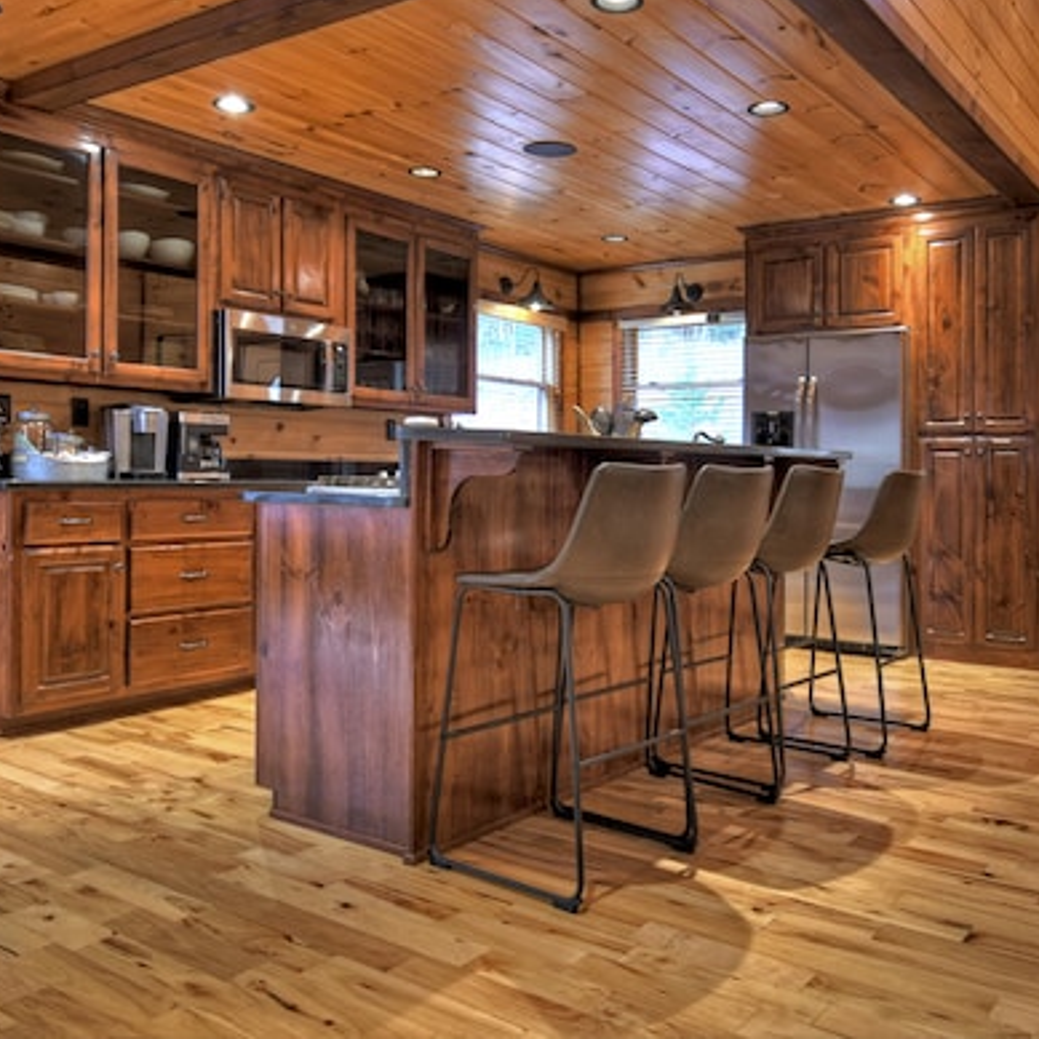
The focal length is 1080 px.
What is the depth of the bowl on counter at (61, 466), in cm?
404.7
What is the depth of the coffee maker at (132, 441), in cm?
447.3
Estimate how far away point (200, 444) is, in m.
4.672
